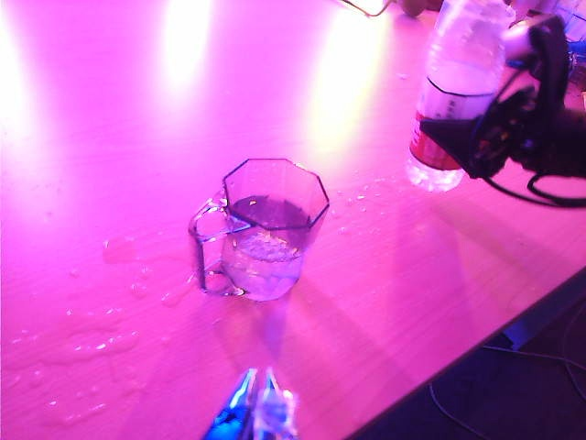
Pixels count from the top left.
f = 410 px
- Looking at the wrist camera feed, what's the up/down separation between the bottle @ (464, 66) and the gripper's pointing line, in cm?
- up 1.7 centimetres
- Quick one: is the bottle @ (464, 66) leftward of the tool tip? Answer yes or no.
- no
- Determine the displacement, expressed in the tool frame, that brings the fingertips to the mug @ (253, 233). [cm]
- left 2.6 centimetres, down 7.1 centimetres and forward 18.8 centimetres
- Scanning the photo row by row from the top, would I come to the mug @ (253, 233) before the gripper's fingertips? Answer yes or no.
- yes
